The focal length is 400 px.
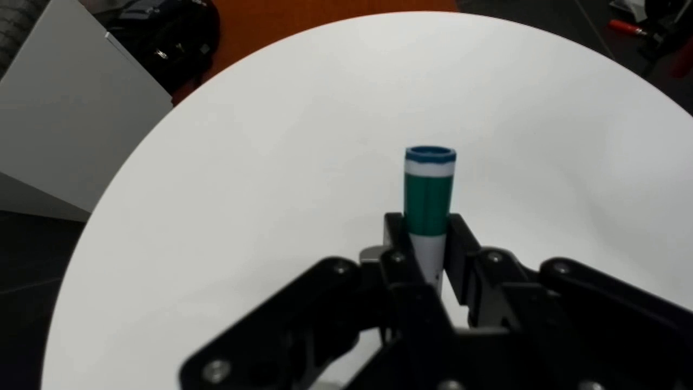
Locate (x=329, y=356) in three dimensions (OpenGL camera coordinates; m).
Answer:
(-0.006, -0.047, -0.116)

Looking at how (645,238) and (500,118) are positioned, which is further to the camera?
(500,118)

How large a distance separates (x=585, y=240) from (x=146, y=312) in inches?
14.74

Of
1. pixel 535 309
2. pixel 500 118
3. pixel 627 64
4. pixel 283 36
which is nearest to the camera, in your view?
pixel 535 309

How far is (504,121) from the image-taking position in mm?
361

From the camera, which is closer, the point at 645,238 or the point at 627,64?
the point at 645,238

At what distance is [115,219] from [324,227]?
22.1 centimetres

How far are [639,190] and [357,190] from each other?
0.226 metres

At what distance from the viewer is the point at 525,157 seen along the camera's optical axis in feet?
1.126

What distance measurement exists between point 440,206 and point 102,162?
1.169m

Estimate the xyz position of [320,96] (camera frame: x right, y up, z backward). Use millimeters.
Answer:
(-31, 104, -415)

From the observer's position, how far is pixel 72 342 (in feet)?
1.177

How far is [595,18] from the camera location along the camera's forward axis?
127.6cm

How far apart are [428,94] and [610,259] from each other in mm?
209

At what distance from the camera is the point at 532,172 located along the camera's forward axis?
337 mm

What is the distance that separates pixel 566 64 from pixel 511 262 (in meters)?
0.317

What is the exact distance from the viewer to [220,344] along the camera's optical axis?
0.089m

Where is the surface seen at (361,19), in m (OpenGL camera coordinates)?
(0.014, 0.197, -0.445)

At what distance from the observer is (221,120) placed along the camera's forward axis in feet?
1.405

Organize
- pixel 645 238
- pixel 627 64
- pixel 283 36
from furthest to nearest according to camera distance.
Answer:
pixel 283 36, pixel 627 64, pixel 645 238

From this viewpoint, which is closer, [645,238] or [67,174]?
[645,238]

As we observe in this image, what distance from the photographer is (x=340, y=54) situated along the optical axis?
0.432 metres

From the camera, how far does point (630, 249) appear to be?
29.7 cm
